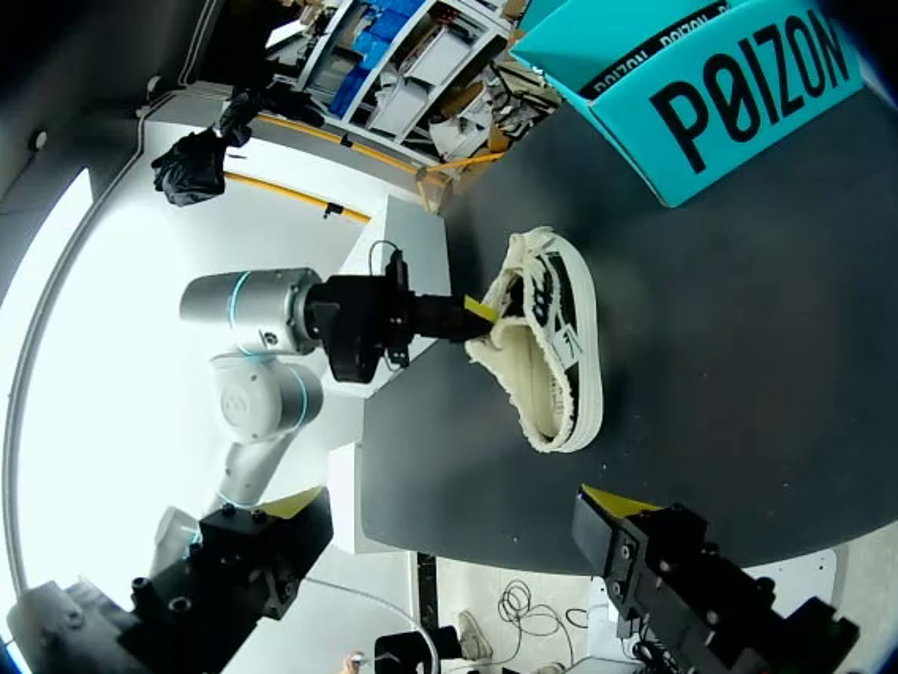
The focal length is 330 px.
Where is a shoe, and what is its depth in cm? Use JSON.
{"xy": [525, 359], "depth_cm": 33.7}
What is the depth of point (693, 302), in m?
0.24
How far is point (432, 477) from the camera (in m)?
0.53
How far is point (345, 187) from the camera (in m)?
1.96
